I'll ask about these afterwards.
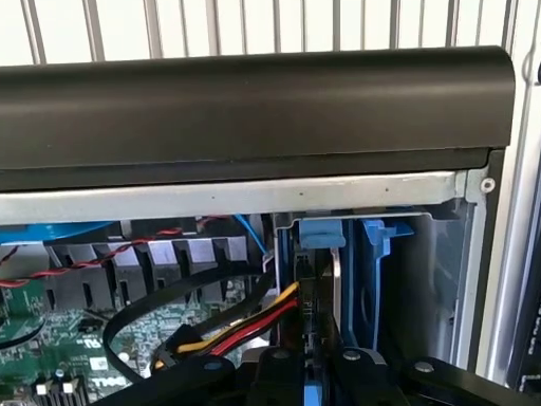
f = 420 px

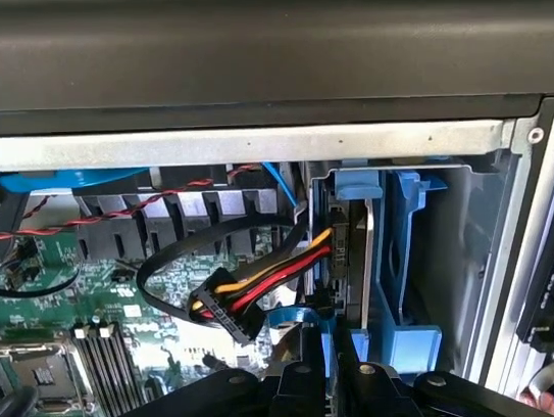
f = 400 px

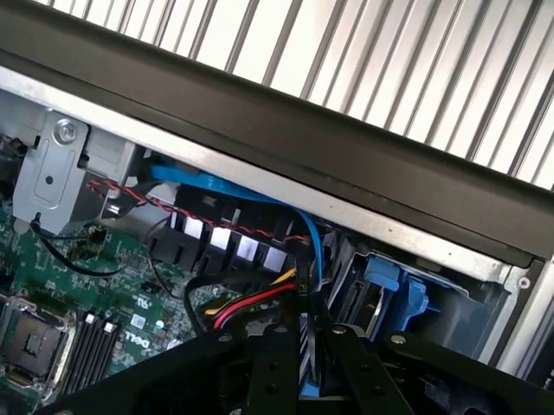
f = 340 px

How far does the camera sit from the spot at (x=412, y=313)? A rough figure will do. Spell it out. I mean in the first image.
nine inches

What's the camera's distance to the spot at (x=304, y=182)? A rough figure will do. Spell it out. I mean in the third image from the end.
five inches

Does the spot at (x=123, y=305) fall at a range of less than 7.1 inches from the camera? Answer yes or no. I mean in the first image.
no

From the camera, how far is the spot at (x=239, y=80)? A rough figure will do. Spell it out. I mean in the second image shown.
five inches

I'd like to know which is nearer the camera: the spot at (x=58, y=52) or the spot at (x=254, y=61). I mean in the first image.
the spot at (x=254, y=61)

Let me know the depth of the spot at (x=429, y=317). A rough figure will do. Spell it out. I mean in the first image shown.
eight inches

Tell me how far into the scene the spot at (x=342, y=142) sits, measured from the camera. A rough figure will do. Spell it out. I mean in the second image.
five inches

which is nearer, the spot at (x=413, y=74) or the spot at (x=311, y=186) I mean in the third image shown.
the spot at (x=311, y=186)

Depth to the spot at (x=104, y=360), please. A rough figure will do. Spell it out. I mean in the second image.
fourteen inches

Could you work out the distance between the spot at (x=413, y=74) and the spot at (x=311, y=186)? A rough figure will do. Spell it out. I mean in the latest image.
nine inches

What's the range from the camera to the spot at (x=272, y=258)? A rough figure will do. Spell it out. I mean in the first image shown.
eight inches

